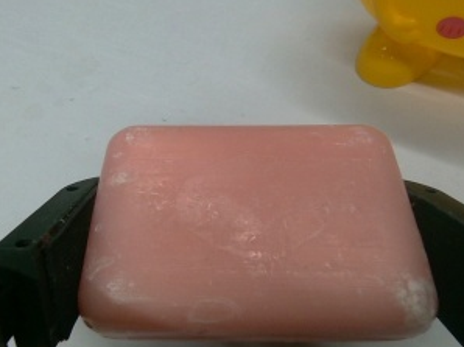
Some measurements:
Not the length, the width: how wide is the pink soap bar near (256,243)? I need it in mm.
51mm
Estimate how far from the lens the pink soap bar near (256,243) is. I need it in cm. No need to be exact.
Looks like 7cm.
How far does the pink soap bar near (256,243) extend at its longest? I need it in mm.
My estimate is 72mm.
